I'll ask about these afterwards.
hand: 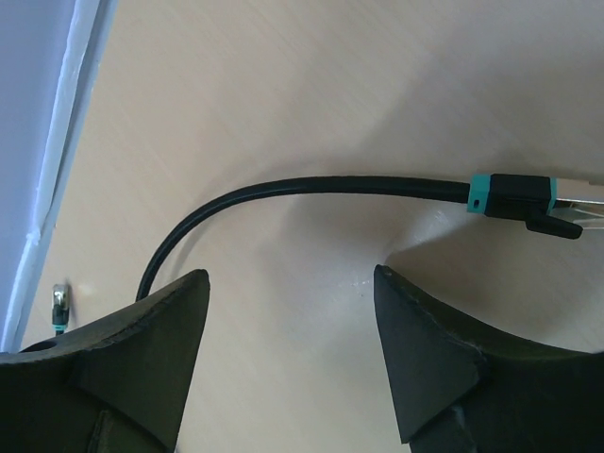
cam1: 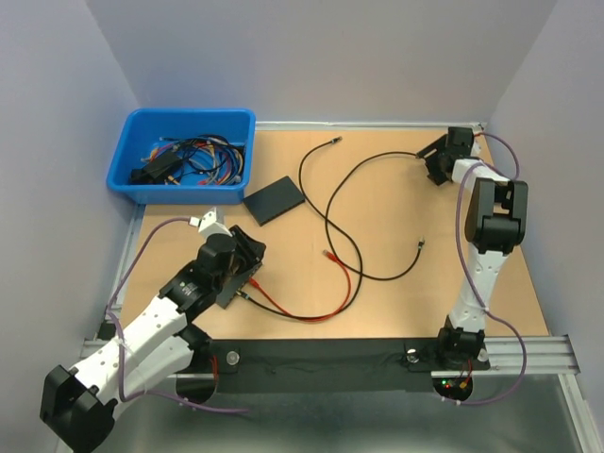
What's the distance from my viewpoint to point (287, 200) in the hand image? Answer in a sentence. Looking through the camera, point (287, 200) in the hand image is about 17.7 cm away.
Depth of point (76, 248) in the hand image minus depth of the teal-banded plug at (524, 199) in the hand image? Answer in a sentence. Point (76, 248) in the hand image is more remote from the camera than the teal-banded plug at (524, 199) in the hand image by 20.6 cm.
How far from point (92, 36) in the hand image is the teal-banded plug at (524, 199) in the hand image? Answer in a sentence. The real-world distance between the teal-banded plug at (524, 199) in the hand image and point (92, 36) in the hand image is approximately 25.7 cm.
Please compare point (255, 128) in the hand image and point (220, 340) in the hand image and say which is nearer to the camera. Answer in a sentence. Comparing point (255, 128) in the hand image and point (220, 340) in the hand image, the smaller distance from the camera belongs to point (255, 128) in the hand image.
